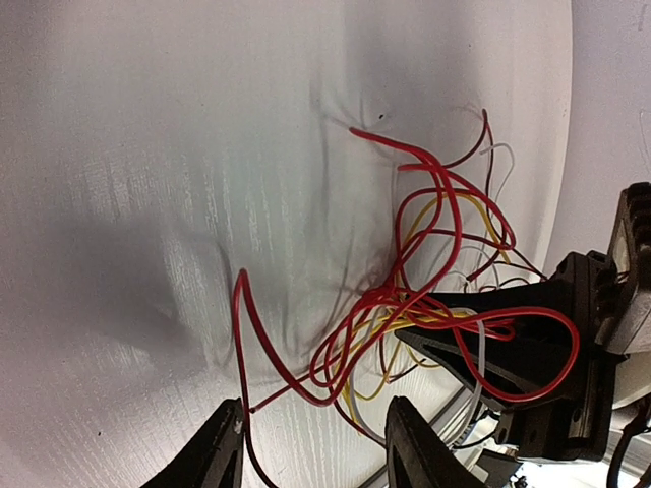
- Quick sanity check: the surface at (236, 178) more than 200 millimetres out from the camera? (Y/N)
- N.
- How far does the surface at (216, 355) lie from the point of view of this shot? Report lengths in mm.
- Somewhere near 101 millimetres.
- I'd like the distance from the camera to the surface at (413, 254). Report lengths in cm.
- It's about 16.2 centimetres away.
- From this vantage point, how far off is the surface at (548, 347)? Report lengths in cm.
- It's 11.3 centimetres away.
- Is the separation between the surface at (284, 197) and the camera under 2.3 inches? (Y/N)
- N.
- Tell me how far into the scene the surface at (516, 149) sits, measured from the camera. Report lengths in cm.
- Roughly 23.2 centimetres from the viewpoint.
